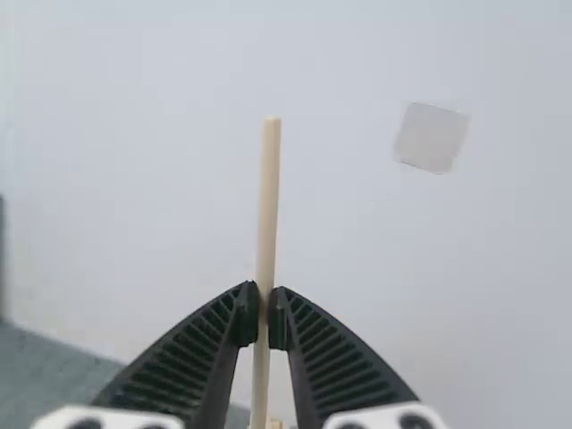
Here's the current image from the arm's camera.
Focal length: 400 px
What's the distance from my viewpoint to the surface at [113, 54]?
43.9 cm
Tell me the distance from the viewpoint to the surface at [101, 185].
48.3 cm
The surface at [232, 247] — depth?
46.3 cm
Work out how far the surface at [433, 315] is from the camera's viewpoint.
42.7 cm
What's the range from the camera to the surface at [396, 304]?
43.3 cm
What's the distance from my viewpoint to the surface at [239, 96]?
41.8 cm
